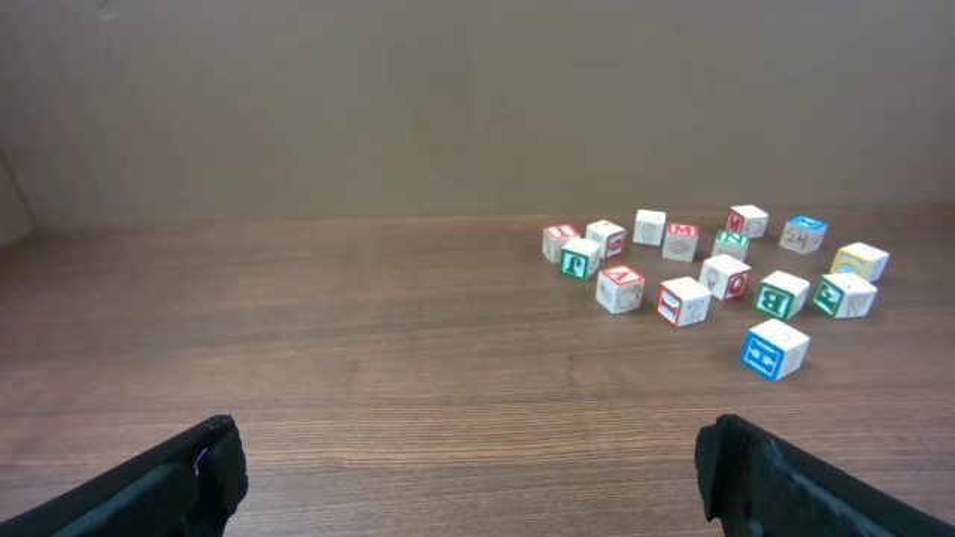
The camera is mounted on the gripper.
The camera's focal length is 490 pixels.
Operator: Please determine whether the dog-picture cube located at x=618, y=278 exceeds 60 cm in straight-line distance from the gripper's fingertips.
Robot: nope
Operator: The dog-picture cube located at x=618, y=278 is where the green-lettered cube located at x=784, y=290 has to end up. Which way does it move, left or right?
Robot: left
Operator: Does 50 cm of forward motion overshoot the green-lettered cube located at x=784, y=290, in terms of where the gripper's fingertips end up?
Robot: yep
